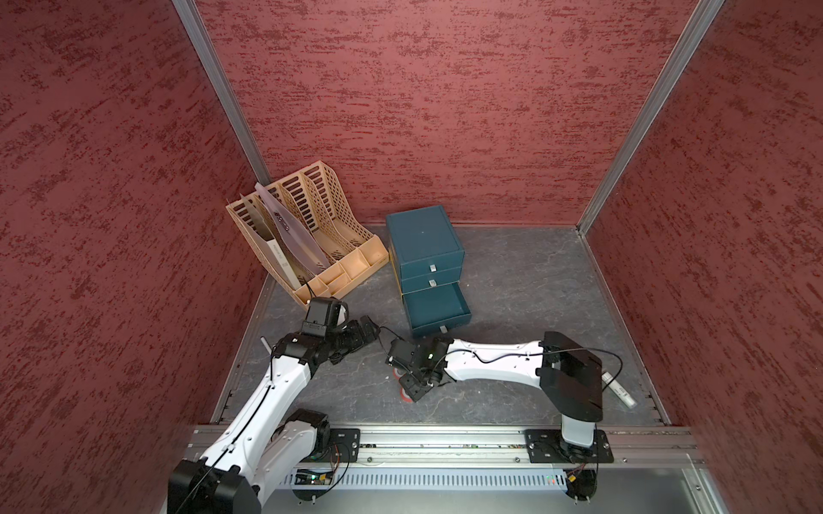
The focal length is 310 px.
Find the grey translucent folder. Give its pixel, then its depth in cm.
(314, 258), 113.2 cm
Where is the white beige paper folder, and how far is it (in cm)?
(283, 259), 83.1 cm
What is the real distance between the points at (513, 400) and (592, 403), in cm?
40.2
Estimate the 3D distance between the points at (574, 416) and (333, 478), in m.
0.562
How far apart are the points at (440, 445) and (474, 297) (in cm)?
44.5
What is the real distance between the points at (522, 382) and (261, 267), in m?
0.956
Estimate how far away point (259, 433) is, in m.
0.443
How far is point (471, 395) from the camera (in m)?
0.839
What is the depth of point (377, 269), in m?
1.080
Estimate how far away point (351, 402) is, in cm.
82.2
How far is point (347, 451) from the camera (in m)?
0.743
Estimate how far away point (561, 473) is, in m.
0.728
